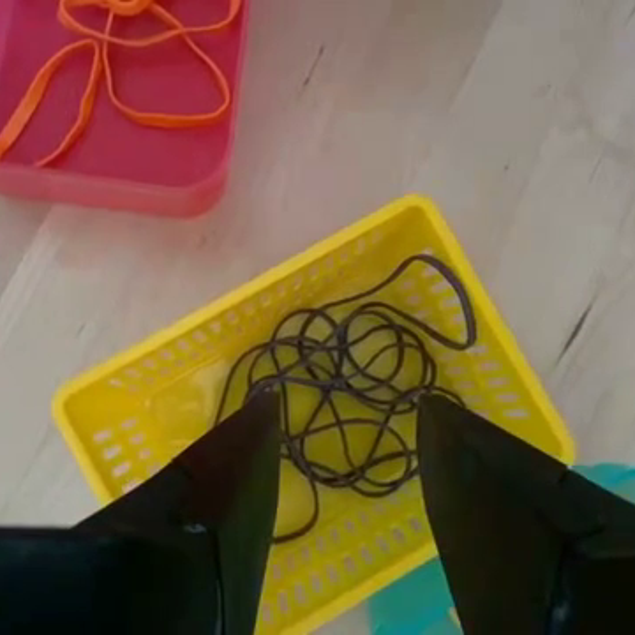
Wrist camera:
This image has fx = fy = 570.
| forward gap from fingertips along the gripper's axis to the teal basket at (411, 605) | 10 cm. |
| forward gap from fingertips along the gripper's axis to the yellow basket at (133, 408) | 12 cm. |
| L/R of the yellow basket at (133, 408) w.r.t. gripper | Left. |
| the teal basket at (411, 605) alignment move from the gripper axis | Right: 5 cm, then down: 15 cm. |
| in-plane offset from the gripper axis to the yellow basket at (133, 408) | Left: 7 cm, then down: 6 cm. |
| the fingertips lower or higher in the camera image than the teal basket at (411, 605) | Higher. |
